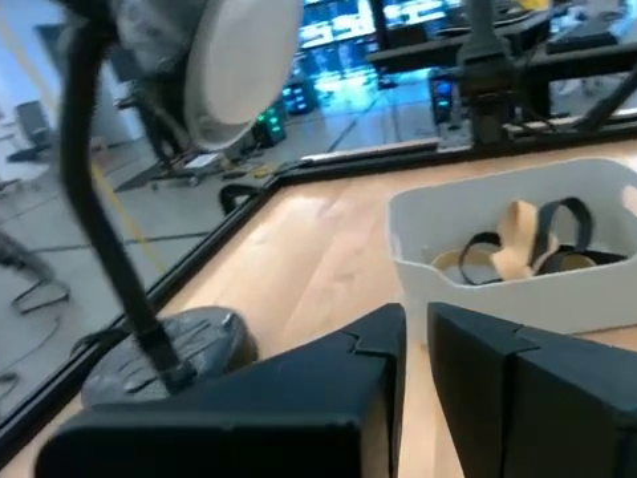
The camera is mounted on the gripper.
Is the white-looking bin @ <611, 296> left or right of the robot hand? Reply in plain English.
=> Relative to the end effector, the white-looking bin @ <611, 296> falls on the right.
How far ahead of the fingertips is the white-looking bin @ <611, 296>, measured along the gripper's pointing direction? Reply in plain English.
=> In the gripper's forward direction, the gap from the tips to the white-looking bin @ <611, 296> measures 6.1 inches.
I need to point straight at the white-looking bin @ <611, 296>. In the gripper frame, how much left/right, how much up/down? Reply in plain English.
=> The sideways and vertical offset from the gripper's axis to the white-looking bin @ <611, 296> is 5.8 inches to the right and 2.9 inches down.
